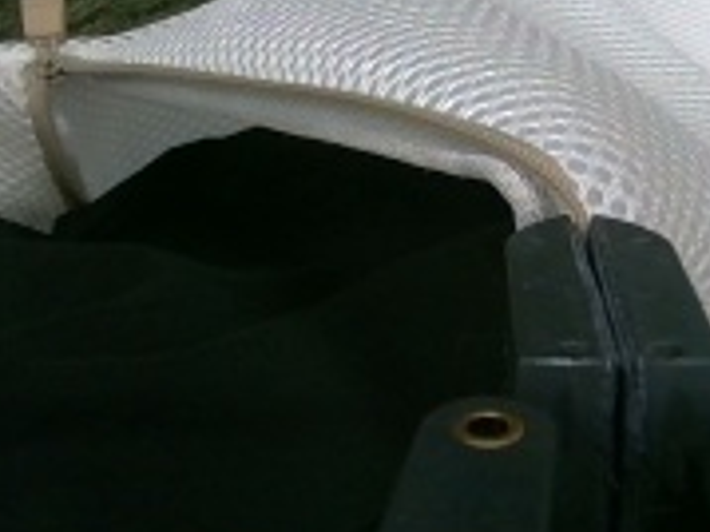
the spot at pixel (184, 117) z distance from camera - 0.188 meters
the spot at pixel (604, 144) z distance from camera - 0.134 meters
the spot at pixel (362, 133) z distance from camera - 0.152 meters
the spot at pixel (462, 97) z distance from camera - 0.140 meters
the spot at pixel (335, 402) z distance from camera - 0.182 meters
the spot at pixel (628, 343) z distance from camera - 0.082 meters
